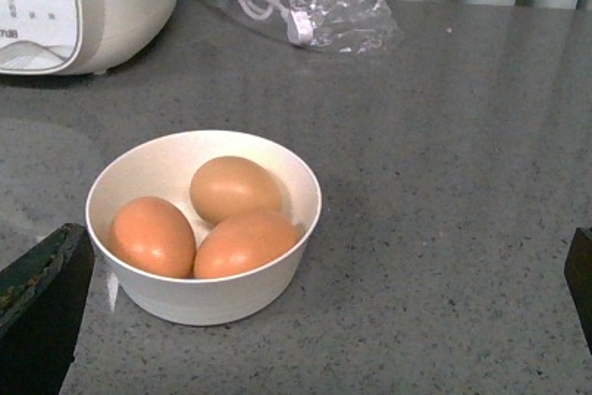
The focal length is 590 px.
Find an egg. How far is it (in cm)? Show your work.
Position in the image: (150, 237)
Endpoints: (113, 221), (194, 248)
Apparent span = √((194 - 113)² + (248 - 221)²) = 85 px
Real span ≈ 4.3 cm
Depth = focal length · real span / apparent span = 590 · 4.3 / 85 = 29.8 cm
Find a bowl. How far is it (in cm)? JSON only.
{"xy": [160, 166], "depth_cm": 34.4}
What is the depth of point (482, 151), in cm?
42.7
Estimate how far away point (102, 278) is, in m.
0.316
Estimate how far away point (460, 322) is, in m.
0.294
